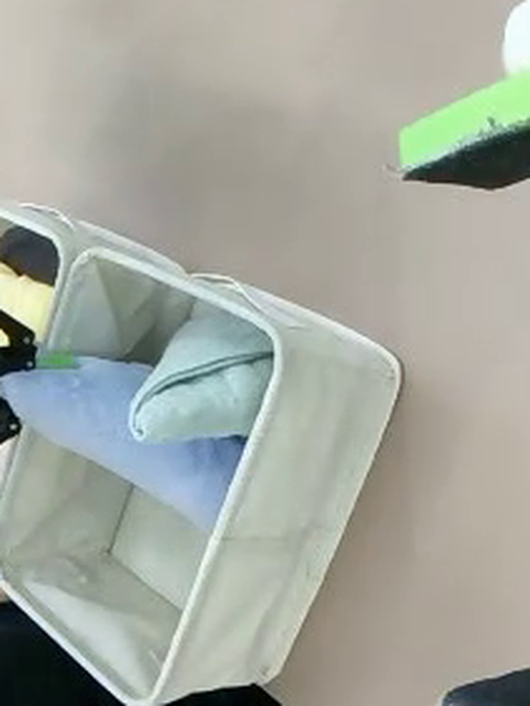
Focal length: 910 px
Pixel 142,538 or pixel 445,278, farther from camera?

pixel 142,538

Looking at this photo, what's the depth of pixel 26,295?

around 784 mm

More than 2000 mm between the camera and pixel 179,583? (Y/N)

N

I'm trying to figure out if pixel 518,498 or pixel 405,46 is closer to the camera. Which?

pixel 518,498

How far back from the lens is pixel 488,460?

around 600 mm

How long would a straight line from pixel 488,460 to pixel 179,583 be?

around 292 mm

